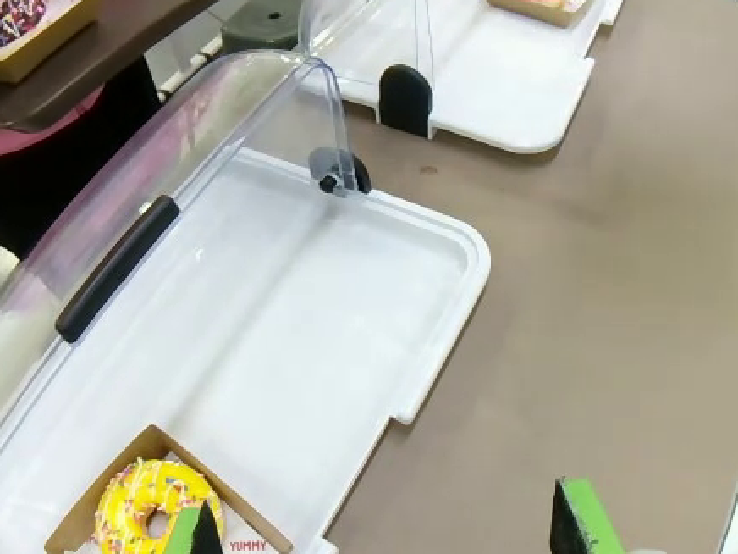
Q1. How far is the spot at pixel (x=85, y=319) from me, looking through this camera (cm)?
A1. Roughly 28.3 centimeters from the viewpoint.

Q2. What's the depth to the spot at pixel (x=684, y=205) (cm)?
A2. Its depth is about 54.5 centimeters.

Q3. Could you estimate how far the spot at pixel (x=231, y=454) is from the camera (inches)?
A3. The depth is 17.1 inches.

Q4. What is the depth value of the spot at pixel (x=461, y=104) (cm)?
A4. I'd estimate 62.2 centimeters.

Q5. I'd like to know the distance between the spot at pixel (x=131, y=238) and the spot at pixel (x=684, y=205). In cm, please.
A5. Straight line: 49.9 centimeters.

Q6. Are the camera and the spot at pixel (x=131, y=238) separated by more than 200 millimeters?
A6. Yes.

